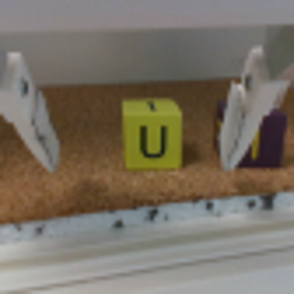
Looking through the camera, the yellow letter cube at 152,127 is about 208 mm away.
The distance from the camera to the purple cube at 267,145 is 217 mm.
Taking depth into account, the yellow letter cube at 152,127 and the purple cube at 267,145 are 69 mm apart.
